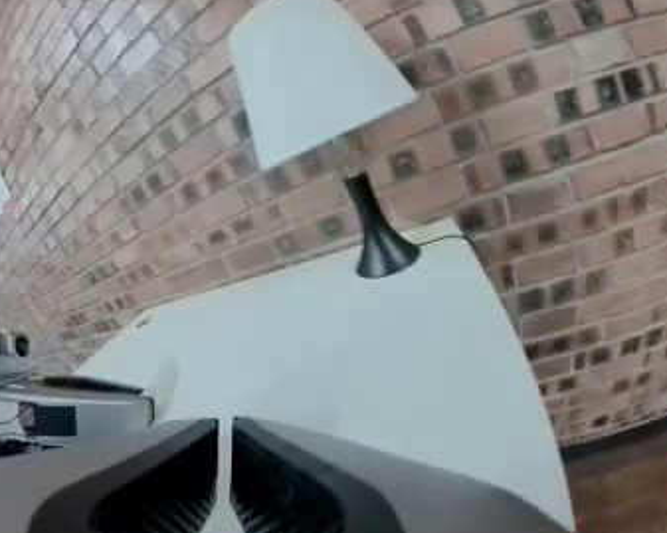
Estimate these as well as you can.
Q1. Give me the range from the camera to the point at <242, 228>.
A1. I'd estimate 59.4cm.

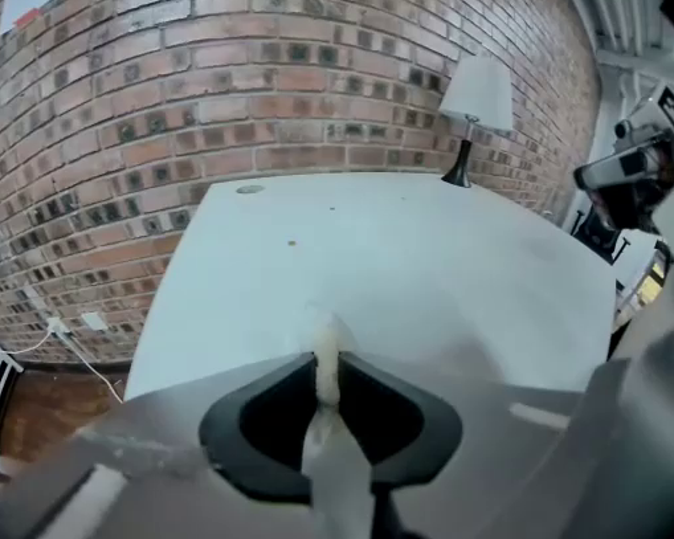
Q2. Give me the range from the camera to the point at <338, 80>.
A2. I'd estimate 35.6cm.

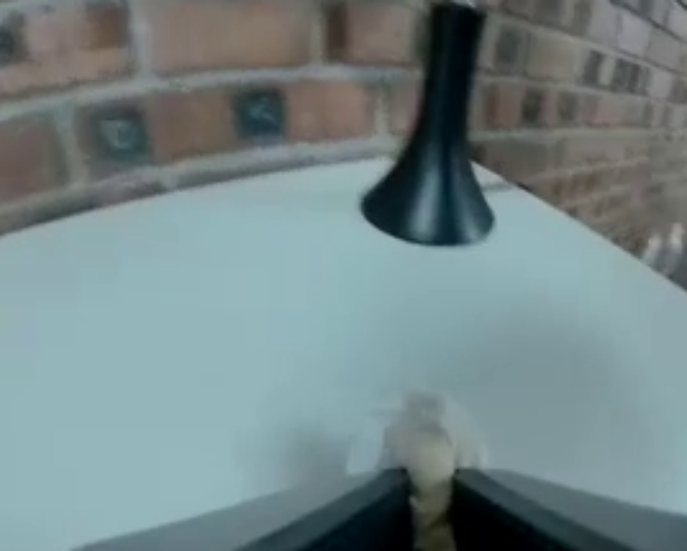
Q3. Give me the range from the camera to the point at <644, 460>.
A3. I'd estimate 11.6cm.

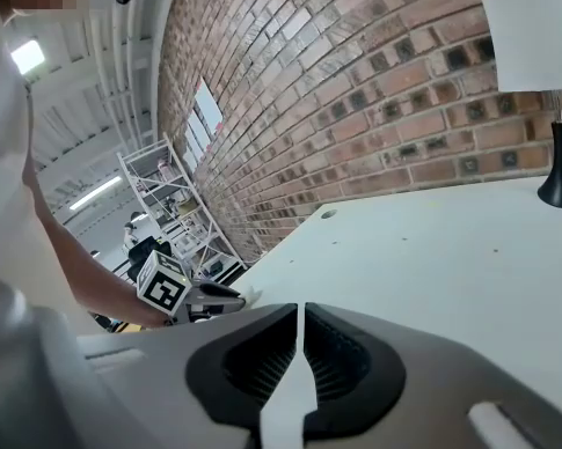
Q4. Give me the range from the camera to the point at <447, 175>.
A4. I'd estimate 31.2cm.

